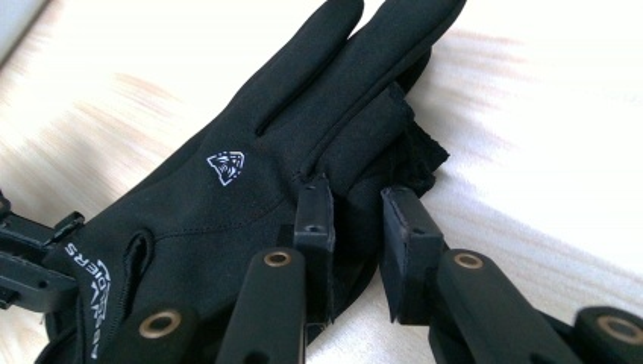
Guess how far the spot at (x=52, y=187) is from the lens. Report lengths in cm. 21.0 cm
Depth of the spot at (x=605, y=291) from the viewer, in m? 0.102 m
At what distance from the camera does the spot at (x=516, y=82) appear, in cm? 13.1 cm
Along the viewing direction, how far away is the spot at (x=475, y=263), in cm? 6.8 cm
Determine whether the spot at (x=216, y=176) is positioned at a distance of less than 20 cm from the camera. yes
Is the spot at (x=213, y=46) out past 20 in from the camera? no
